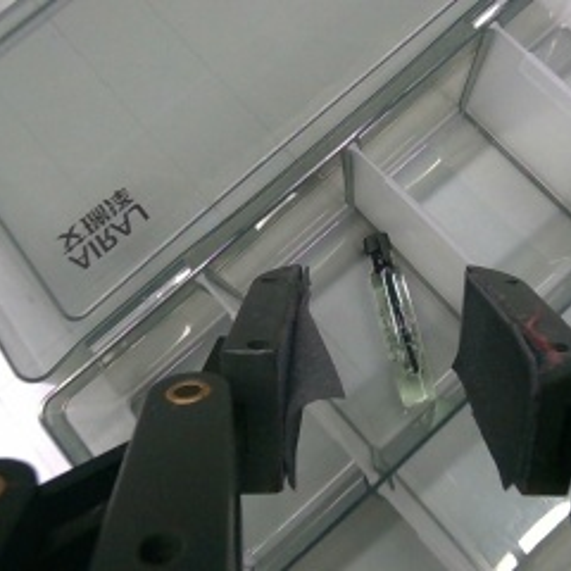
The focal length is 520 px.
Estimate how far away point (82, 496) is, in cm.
6.5
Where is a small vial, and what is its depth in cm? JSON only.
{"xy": [398, 317], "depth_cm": 15.6}
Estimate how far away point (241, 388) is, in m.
0.075
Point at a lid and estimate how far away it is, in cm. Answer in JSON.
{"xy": [82, 124], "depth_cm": 17.6}
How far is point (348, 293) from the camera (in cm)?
16.0
